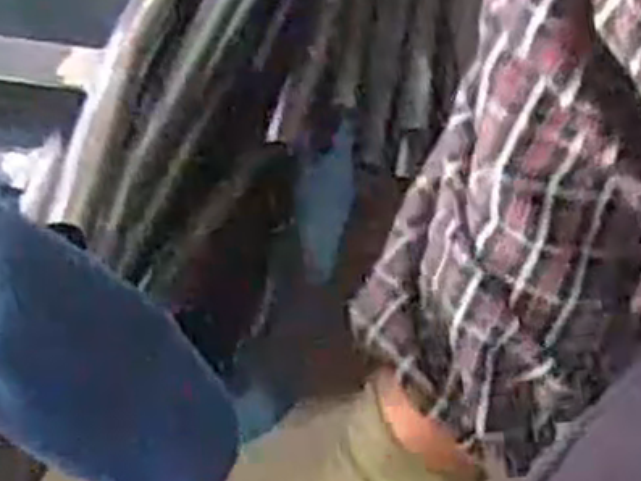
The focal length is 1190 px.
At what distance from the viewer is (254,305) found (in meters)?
0.668

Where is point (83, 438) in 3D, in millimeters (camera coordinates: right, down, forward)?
(-78, 65, 383)

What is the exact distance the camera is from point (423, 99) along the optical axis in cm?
69.7

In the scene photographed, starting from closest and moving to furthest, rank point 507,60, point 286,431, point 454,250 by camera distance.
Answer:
point 507,60
point 454,250
point 286,431

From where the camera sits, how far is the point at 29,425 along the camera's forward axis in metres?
0.372

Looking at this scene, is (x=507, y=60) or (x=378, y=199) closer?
(x=507, y=60)

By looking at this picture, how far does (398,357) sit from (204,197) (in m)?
0.243

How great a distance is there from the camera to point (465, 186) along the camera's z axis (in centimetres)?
43.4

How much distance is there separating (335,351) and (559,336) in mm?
261

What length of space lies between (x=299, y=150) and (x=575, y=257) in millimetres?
282

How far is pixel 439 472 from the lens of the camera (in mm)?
468

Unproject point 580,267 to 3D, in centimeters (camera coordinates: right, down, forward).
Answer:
(8.7, 0.9, 41.6)

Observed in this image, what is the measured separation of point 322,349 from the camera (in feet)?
2.211

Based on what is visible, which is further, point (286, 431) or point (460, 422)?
point (286, 431)

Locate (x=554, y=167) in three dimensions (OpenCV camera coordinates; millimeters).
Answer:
(74, -23, 396)

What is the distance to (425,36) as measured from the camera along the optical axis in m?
0.705

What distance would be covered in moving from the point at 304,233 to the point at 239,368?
85 millimetres

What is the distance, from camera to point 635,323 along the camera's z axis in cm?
43.2

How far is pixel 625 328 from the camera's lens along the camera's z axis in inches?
17.03

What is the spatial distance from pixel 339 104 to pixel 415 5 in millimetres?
78

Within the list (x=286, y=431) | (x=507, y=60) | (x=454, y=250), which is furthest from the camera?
(x=286, y=431)

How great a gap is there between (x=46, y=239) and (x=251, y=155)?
11.57 inches

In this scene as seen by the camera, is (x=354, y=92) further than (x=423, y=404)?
Yes
